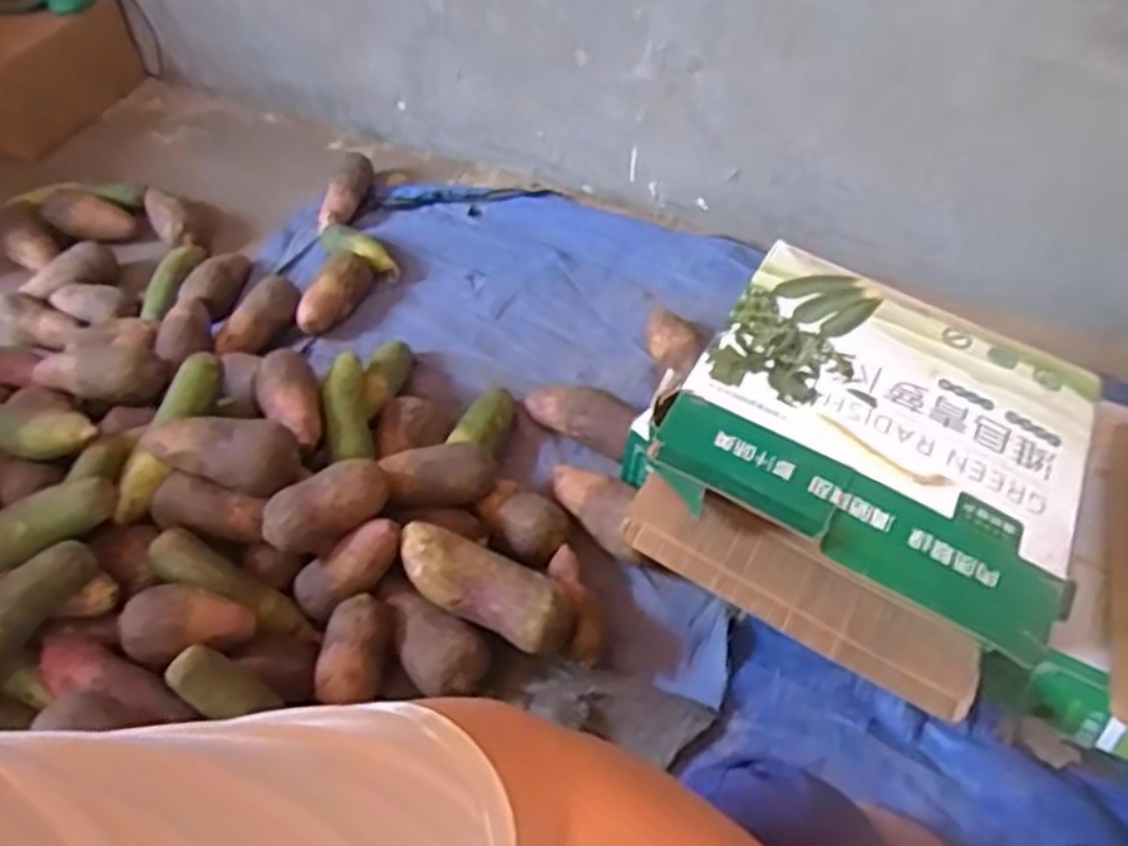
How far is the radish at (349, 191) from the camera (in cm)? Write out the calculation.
Opposite edges: (363, 153), (319, 232)
Real size ~ 15.6 cm
Apparent size = sqrt((363 - 319)**2 + (232 - 153)**2) = 90 px
Focal length ~ 840 px
Depth = focal length * real size / apparent size = 840 * 15.6 / 90 = 145.6 cm
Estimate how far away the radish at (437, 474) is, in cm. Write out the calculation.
Opposite edges: (390, 486), (495, 465)
Real size ~ 12.3 cm
Apparent size = sqrt((495 - 390)**2 + (486 - 465)**2) = 107 px
Depth = focal length * real size / apparent size = 840 * 12.3 / 107 = 96.6 cm
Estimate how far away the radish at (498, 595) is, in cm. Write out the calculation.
Opposite edges: (400, 543), (572, 633)
Real size ~ 20.0 cm
Apparent size = sqrt((572 - 400)**2 + (633 - 543)**2) = 194 px
Depth = focal length * real size / apparent size = 840 * 20.0 / 194 = 86.6 cm
